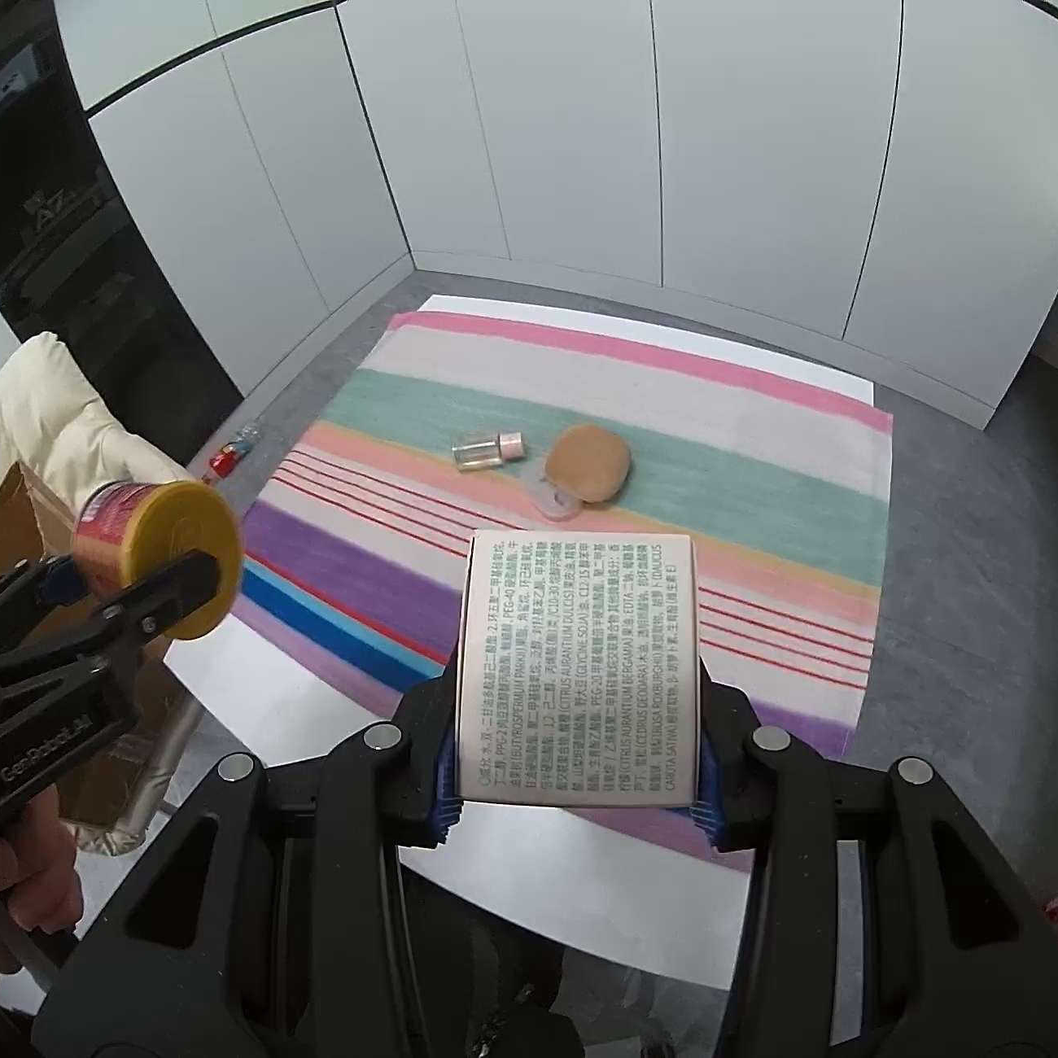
Does sliding the striped cloth at pixel (760, 465) across to the cardboard box at pixel (579, 630) bring it closer to the camera or take it farther from the camera? Closer
To get to the striped cloth at pixel (760, 465) in this view, which way must the cardboard box at pixel (579, 630) slide, left or right? Right
Which direction on screen, down or up, brings the striped cloth at pixel (760, 465) to the cardboard box at pixel (579, 630)? Down
At a 7 cm opening, is the cardboard box at pixel (579, 630) narrow enough for the gripper fingers? Yes
